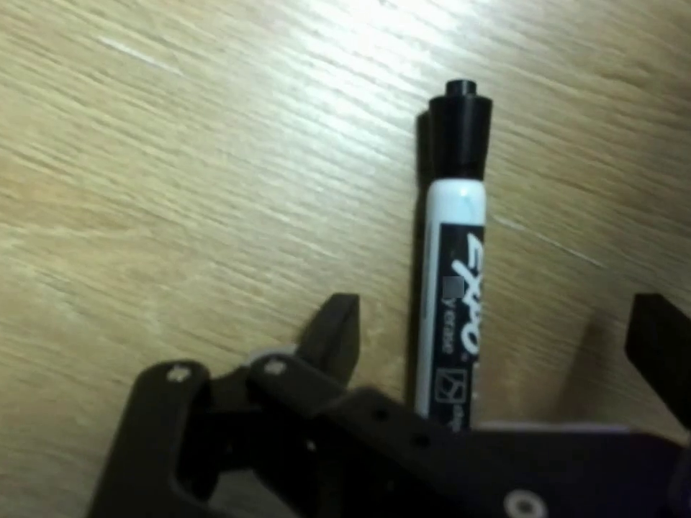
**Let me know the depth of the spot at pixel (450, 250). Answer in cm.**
about 15.7 centimetres

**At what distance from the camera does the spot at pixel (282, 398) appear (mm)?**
about 109 millimetres

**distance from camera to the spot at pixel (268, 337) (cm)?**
about 16.7 centimetres

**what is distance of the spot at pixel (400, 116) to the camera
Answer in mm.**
about 171 millimetres

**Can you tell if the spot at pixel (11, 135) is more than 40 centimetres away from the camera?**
nope

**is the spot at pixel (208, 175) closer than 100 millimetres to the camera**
nope

